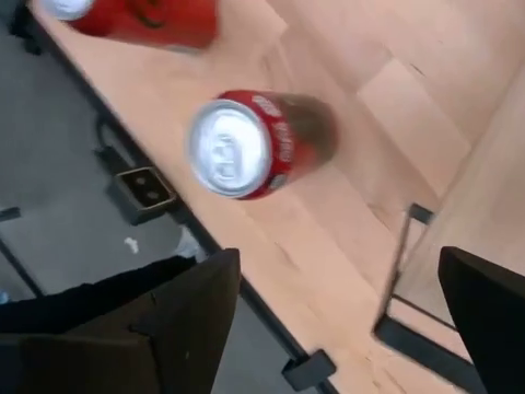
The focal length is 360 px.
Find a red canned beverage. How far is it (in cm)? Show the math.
Location: (263, 137)
Opposite edges: (262, 92), (262, 195)
Size in pixels = 195 - 92 = 103 px
Real size ≈ 5.7 cm
Distance = focal length × real size / size in pixels = 360 × 5.7 / 103 = 19.9 cm
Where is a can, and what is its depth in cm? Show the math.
Location: (173, 23)
Opposite edges: (69, 25), (217, 25)
Size in pixels = 217 - 69 = 148 px
Real size ≈ 11.2 cm
Distance = focal length × real size / size in pixels = 360 × 11.2 / 148 = 27.2 cm
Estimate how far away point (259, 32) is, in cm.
29.8
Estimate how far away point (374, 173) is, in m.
0.29
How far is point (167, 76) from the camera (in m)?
0.34
